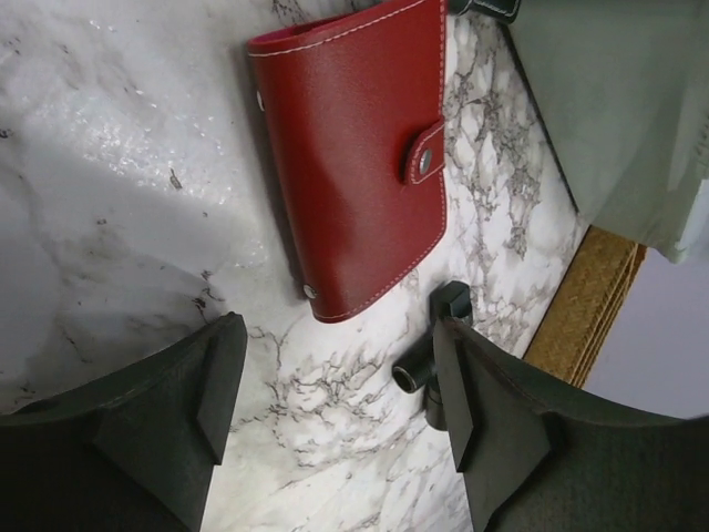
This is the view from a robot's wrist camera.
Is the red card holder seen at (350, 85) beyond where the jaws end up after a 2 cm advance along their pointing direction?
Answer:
Yes.
